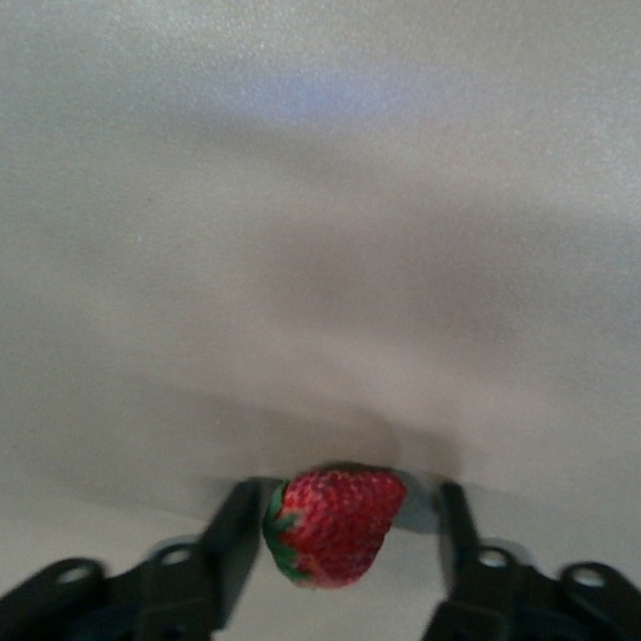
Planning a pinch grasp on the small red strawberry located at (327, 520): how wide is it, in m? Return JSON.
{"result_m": 0.033}
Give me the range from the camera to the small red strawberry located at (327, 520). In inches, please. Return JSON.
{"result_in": 5.3}
